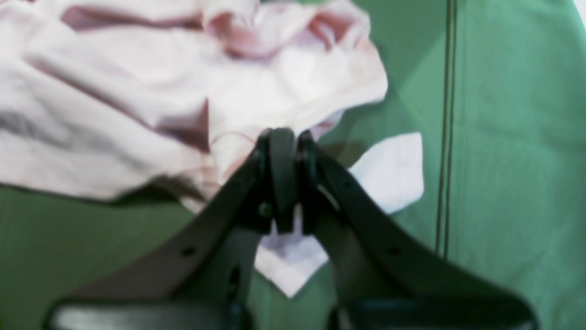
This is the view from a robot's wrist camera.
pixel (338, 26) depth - 214 millimetres.
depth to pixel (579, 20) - 251 millimetres.
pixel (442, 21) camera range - 255 millimetres.
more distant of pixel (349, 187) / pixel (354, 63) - Pixel (354, 63).
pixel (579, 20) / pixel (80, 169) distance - 482 millimetres.
